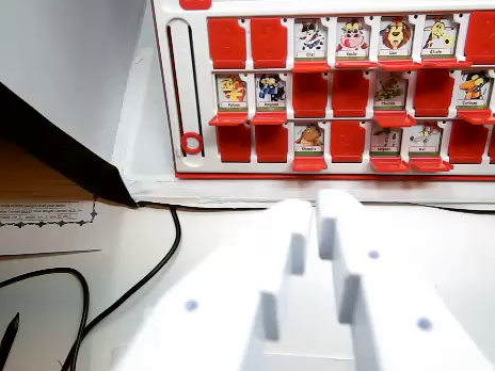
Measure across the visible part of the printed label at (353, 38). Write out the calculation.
Actual size: about 2.4 cm
Edge pixels: (337, 38), (368, 38)
Size in pixels = 368 - 337 = 31 px
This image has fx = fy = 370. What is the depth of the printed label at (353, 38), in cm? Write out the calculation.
Depth = focal length * actual size / size in pixels = 370 * 2.4 / 31 = 28.6 cm
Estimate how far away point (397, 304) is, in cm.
6.3
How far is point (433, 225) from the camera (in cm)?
32.2
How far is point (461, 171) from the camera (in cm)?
31.3
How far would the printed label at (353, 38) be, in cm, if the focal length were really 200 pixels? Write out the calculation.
Depth = focal length * actual size / size in pixels = 200 * 2.4 / 31 = 15.5 cm
